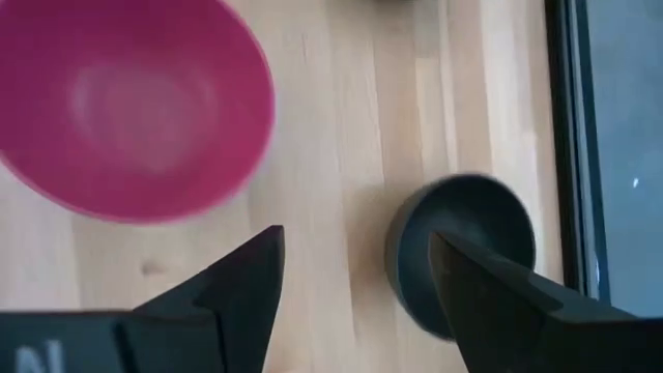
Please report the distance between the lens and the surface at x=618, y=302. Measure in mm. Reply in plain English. From where the picture was taken, the surface at x=618, y=302 is about 454 millimetres away.
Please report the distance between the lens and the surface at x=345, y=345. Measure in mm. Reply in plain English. From where the picture was taken, the surface at x=345, y=345 is about 344 millimetres away.
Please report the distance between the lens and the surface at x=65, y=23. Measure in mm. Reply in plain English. From where the picture was taken, the surface at x=65, y=23 is about 203 millimetres away.
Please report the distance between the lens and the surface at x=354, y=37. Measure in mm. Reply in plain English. From where the picture was taken, the surface at x=354, y=37 is about 347 millimetres away.
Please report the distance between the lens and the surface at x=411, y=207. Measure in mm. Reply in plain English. From where the picture was taken, the surface at x=411, y=207 is about 291 millimetres away.
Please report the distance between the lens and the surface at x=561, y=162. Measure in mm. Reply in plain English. From where the picture was taken, the surface at x=561, y=162 is about 427 millimetres away.
